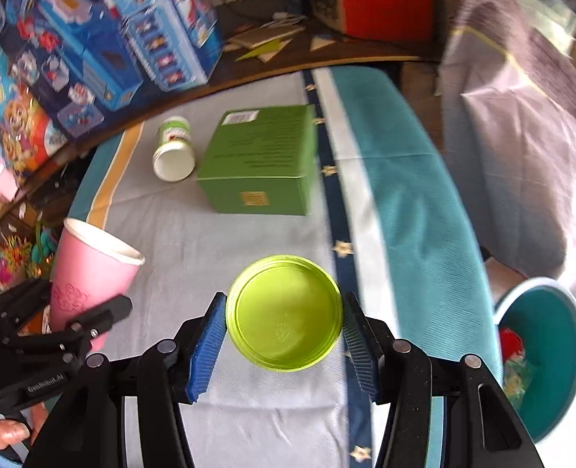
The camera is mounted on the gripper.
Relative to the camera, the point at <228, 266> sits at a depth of 233 mm.
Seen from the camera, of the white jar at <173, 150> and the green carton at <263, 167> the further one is the white jar.
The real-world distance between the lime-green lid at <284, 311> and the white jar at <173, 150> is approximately 239 mm.
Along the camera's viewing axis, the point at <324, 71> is 356 mm out.
